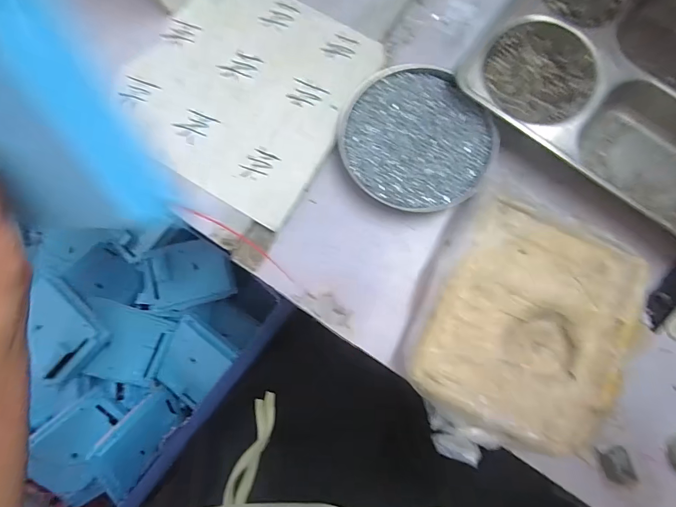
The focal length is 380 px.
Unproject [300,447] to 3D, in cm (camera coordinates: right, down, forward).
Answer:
(-4.1, 21.7, 42.5)

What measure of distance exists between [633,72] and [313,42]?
0.946 feet

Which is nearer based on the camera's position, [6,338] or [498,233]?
[6,338]

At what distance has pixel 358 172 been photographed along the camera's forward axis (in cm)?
33.5

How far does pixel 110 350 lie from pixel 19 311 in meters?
0.497

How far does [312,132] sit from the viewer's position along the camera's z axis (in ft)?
1.157

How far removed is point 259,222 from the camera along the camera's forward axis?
0.352 m

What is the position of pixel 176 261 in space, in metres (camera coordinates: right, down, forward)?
(-0.319, 0.016, 0.741)

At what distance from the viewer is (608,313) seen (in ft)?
1.017

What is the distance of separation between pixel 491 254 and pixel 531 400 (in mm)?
122

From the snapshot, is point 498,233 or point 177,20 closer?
point 498,233

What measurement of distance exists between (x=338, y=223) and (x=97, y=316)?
547mm

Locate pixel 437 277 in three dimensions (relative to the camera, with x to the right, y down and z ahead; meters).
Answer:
(0.084, 0.020, 0.317)

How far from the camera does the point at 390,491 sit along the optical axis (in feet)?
1.256

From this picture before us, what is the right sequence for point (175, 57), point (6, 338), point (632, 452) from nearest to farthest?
point (6, 338) → point (632, 452) → point (175, 57)

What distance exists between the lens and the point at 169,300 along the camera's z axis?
0.718 metres

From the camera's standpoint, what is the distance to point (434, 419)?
12.75 inches

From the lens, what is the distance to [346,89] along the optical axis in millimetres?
362

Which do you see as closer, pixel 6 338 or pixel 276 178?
pixel 6 338

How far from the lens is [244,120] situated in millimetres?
360

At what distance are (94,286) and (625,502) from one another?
0.827m

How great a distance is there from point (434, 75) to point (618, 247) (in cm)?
22.1

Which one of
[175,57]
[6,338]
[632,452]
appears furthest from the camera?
[175,57]
